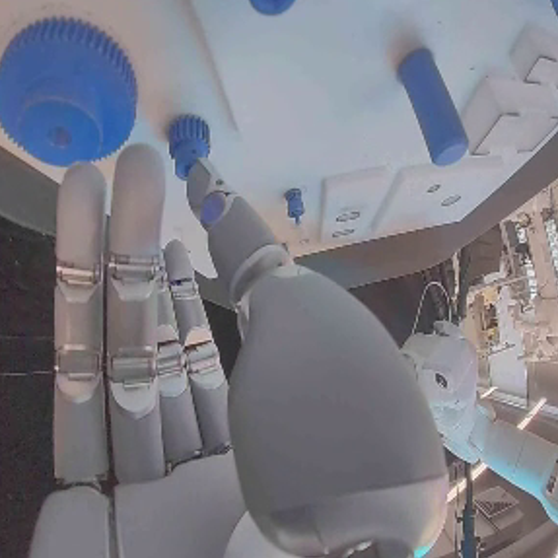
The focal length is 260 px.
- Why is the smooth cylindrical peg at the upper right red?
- It isn't red, it's blue
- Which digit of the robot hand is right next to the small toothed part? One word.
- Thumb
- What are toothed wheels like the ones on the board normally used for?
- Transmitting rotation and torque
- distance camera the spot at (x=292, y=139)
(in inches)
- approx. 6 inches
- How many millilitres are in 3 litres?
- 3000 mL
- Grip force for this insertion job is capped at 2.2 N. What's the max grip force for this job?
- 2.2 N
